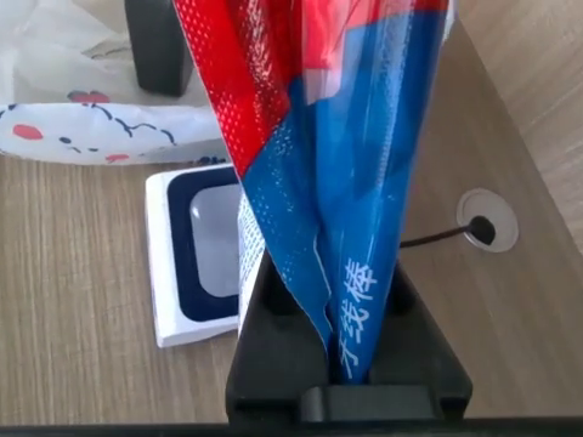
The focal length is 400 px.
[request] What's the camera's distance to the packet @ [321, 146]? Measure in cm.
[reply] It's about 6.5 centimetres away.
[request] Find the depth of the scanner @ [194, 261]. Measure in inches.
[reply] The depth is 8.6 inches.
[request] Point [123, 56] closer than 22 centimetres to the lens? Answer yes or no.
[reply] No
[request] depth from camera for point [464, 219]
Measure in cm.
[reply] I'd say 35.3 centimetres.
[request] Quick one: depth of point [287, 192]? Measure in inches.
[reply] It's 2.6 inches away.
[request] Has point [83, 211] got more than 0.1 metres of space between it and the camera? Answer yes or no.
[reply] Yes
